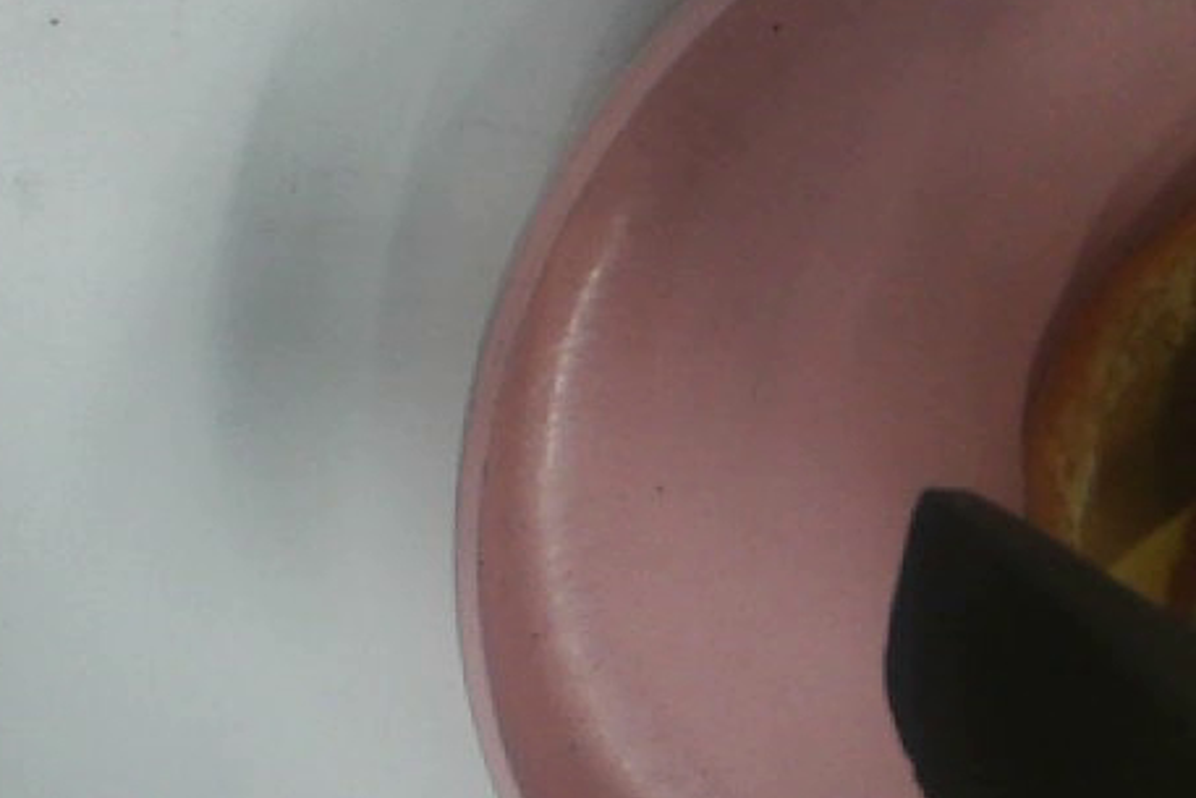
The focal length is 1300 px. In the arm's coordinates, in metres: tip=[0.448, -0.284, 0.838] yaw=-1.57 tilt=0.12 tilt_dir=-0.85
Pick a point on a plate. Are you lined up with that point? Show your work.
Plate: pixel (762, 328)
Spot straight below the gripper: (362, 305)
Error right in the picture: about 0.062 m
Error up in the picture: about -0.004 m
Picture right, in the arm's axes = (cos(yaw), sin(yaw)) = (cos(-1.57), sin(-1.57)) = (0.001, -1.000)
Picture up, in the arm's axes = (-sin(yaw), cos(yaw)) = (1.000, 0.001)
Move = error right * picture right + error up * picture up = 0.062 * (0.001, -1.000) + (-0.004) * (1.000, 0.001) = (-0.004, -0.062) m
Target = tip + move = (0.448, -0.284) + (-0.004, -0.062) = (0.444, -0.346) m
Length of the move = sqrt((-0.004)^2 + (-0.062)^2) = 0.062 m
Lined up (within 0.02 m)? 0.062 >= 0.02, so no
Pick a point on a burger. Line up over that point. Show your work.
Burger: pixel (1155, 380)
Spot straight below the gripper: (362, 305)
Error right in the picture: about 0.110 m
Error up in the picture: about -0.005 m
Picture right, in the arm's axes = (cos(yaw), sin(yaw)) = (cos(-1.57), sin(-1.57)) = (0.001, -1.000)
Picture up, in the arm's axes = (-sin(yaw), cos(yaw)) = (1.000, 0.001)
Move = error right * picture right + error up * picture up = 0.110 * (0.001, -1.000) + (-0.005) * (1.000, 0.001) = (-0.005, -0.110) m
Target = tip + move = (0.448, -0.284) + (-0.005, -0.110) = (0.443, -0.394) m
Length of the move = sqrt((-0.005)^2 + (-0.110)^2) = 0.110 m
Lined up before the move (within 0.02 m)? 0.110 >= 0.02, so no
